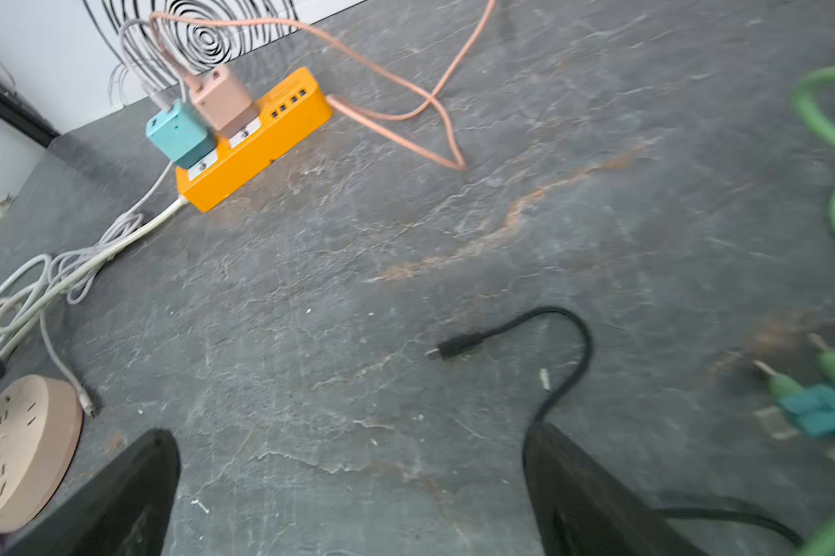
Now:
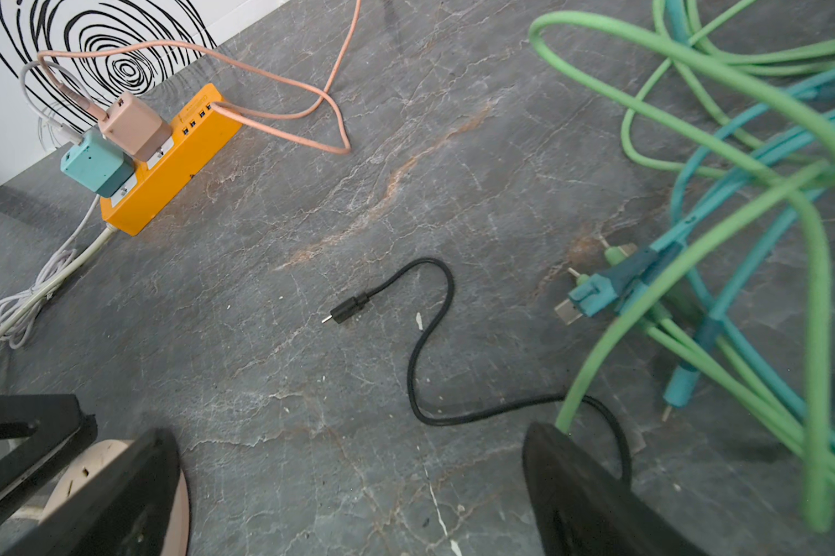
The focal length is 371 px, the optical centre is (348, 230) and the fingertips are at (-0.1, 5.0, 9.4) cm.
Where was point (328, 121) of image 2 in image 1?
[434, 129]
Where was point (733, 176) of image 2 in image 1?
out of view
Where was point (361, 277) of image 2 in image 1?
[471, 312]
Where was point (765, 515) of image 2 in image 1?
out of view
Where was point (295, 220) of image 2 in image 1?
[391, 231]
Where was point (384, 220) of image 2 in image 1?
[501, 252]
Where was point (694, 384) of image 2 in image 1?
out of view
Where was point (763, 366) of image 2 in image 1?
out of view
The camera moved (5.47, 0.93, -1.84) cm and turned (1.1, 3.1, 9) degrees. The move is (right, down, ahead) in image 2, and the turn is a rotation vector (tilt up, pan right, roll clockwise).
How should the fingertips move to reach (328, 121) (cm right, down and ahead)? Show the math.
Match in image 1: (434, 129)
Lens distortion: small
Without the rotation = (434, 129) rotated by (-1.1, -3.1, -9) degrees = (397, 127)
Shift in x = 397 - 328 = 69 px
Pixels from centre = 397 - 348 = 49 px
Depth = (focal length × move right - pixels from centre × move ahead) / shift = (371 × 5.47 - 49 × (-1.84)) / 69 = (2029.37 - (-90.16)) / 69 = 2119.53 / 69 = 30.7 cm
Right of the camera ≈ -1.7 cm
Down from the camera ≈ -8.5 cm
Offset = (right, down, depth) - fingertips = (-1.7, -8.5, 30.7) - (-0.1, 5.0, 9.4) = (-1.6, -13.5, 21.3) cm
Between the fingers? no
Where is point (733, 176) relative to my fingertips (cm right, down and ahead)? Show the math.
Match in image 1: out of view, so can't triangulate
Estimated depth ≈ 12.9 cm
Right of the camera = (x - centre x) × depth / focal length = (733 - 348) × 12.9 / 371 = 13.4 cm
Down from the camera = (y - centre y) × depth / focal length = (176 - 230) × 12.9 / 371 = -1.9 cm
Offset = (right, down, depth) - fingertips = (13.4, -1.9, 12.9) - (-0.1, 5.0, 9.4) = (13.5, -6.9, 3.5) cm
Between the fingers? no
